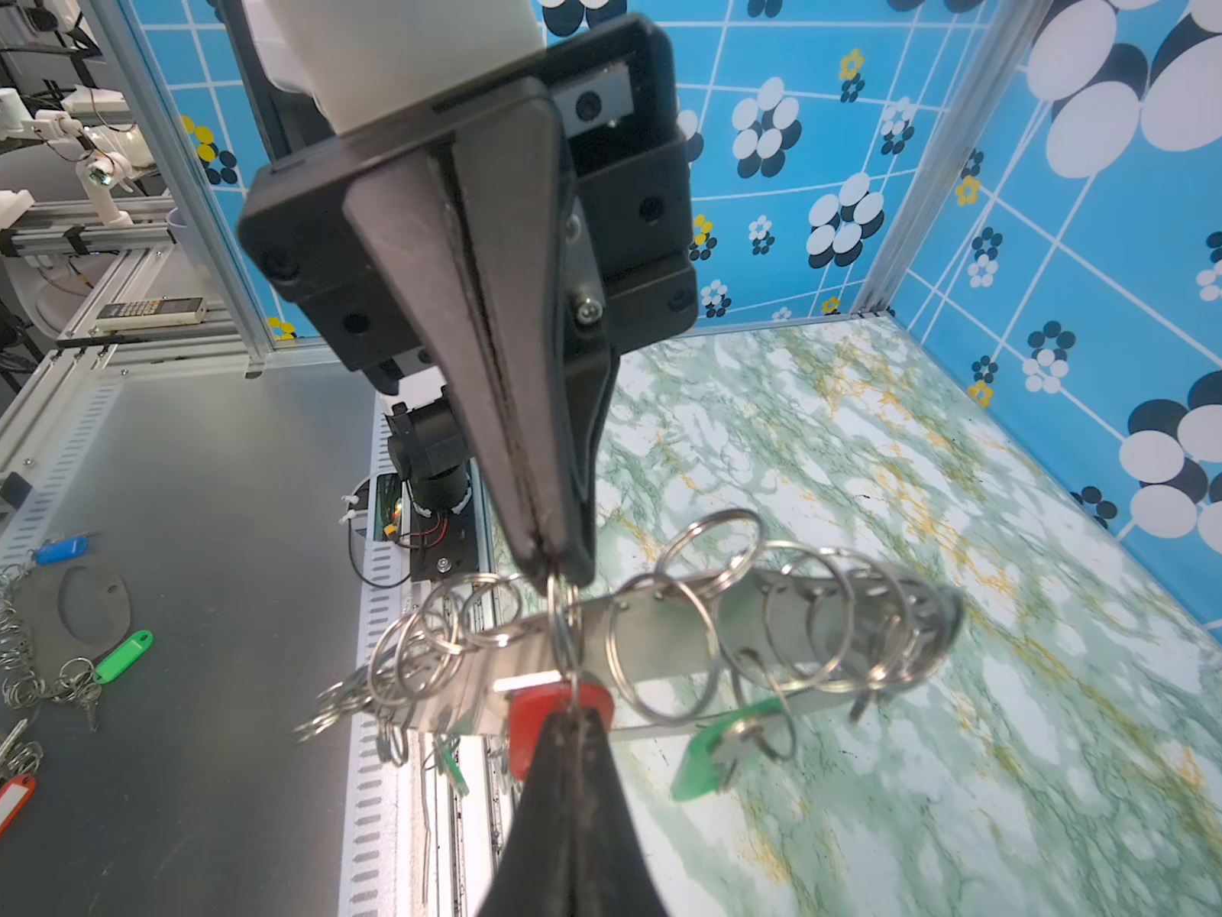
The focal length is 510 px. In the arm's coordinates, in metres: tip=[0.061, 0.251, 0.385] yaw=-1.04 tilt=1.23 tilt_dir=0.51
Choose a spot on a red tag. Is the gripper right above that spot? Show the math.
Red tag: pixel (531, 719)
Spot straight below the gripper: (527, 909)
Gap right in the picture: about -0.005 m
Gap up in the picture: about 0.001 m
Picture right, in the arm's axes = (cos(yaw), sin(yaw)) = (cos(-1.04), sin(-1.04)) = (0.506, -0.862)
Picture up, in the arm's axes = (-sin(yaw), cos(yaw)) = (0.862, 0.506)
Move = gap right * picture right + gap up * picture up = -0.005 * (0.506, -0.862) + 0.001 * (0.862, 0.506) = (-0.002, 0.005) m
Target = tip + move = (0.061, 0.251) + (-0.002, 0.005) = (0.059, 0.256) m
Distance to move = sqrt((-0.002)^2 + 0.005^2) = 0.005 m
Lined up (within 0.02 m)? 0.005 < 0.02, so yes
